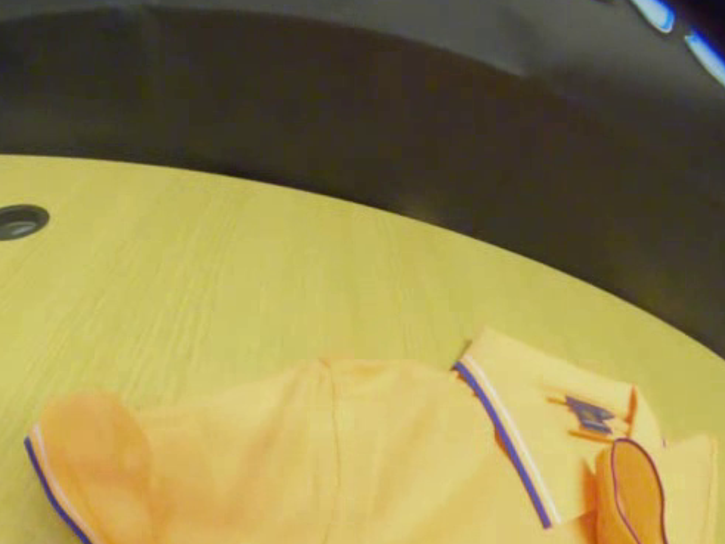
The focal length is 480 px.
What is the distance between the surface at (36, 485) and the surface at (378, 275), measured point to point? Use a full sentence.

The real-world distance between the surface at (36, 485) and the surface at (378, 275) is approximately 26.7 cm.

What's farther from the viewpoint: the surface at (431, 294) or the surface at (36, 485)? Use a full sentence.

Seen from the camera, of the surface at (431, 294) and the surface at (36, 485) the further one is the surface at (431, 294).

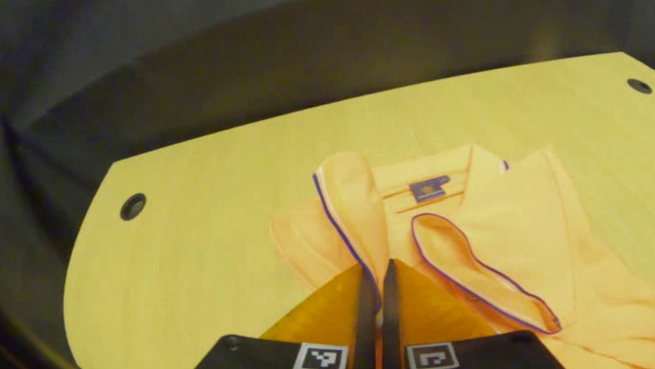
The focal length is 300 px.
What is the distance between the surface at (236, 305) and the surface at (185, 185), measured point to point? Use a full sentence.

The real-world distance between the surface at (236, 305) and the surface at (185, 185) is approximately 23.0 cm.

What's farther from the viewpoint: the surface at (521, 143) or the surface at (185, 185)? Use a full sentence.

Seen from the camera, of the surface at (521, 143) and the surface at (185, 185) the further one is the surface at (185, 185).

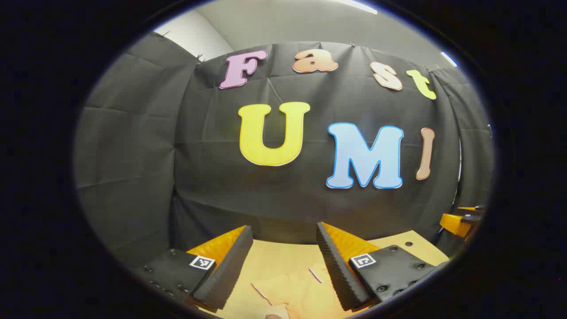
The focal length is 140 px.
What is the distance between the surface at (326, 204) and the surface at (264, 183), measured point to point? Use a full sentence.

The real-world distance between the surface at (326, 204) and the surface at (264, 183) is approximately 32.0 cm.

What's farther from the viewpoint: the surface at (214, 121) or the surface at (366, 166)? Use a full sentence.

Seen from the camera, of the surface at (214, 121) and the surface at (366, 166) the further one is the surface at (214, 121).

